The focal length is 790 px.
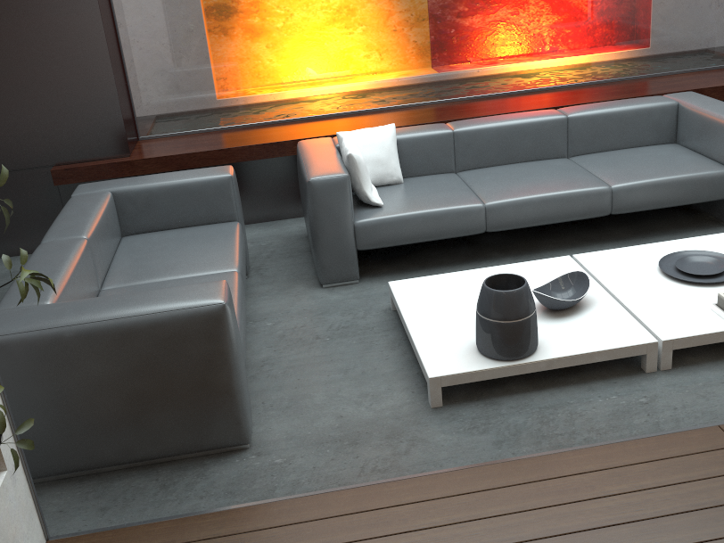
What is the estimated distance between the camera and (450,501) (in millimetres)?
2778

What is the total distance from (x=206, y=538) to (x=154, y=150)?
3.39 meters

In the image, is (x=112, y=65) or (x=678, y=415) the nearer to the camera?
(x=678, y=415)

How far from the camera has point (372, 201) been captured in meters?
4.53

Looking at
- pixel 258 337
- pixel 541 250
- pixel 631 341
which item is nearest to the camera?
pixel 631 341

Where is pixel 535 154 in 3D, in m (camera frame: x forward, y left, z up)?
(5.12, -1.13, 0.76)

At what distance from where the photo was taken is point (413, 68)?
588 cm

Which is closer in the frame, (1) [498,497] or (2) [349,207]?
(1) [498,497]

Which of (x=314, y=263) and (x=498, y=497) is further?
(x=314, y=263)

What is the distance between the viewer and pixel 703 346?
357 cm

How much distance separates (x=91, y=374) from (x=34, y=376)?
0.20 meters

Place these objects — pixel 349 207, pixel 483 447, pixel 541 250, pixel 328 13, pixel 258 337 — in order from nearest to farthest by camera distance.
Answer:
pixel 483 447 < pixel 258 337 < pixel 349 207 < pixel 541 250 < pixel 328 13

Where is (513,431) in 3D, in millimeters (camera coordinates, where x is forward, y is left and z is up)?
(3134, -597, -629)

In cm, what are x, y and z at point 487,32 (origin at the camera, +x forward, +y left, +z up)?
(585, -94, 179)

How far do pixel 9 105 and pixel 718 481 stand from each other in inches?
182

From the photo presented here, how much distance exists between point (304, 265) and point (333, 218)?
0.61m

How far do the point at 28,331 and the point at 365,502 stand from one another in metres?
1.36

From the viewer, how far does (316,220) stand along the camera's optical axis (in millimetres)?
4371

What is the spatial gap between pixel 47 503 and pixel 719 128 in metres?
4.10

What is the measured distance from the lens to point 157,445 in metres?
3.10

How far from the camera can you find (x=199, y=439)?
3119mm

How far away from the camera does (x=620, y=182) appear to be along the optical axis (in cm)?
458

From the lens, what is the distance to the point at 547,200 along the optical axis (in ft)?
14.8
